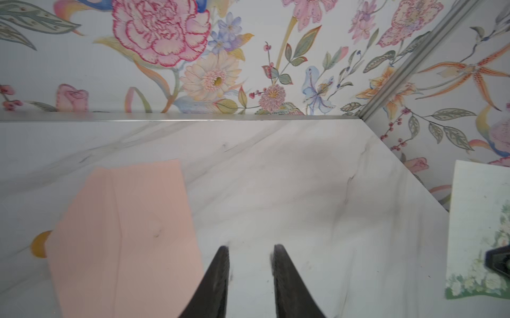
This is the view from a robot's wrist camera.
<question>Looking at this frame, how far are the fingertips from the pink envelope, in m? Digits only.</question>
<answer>0.235</answer>
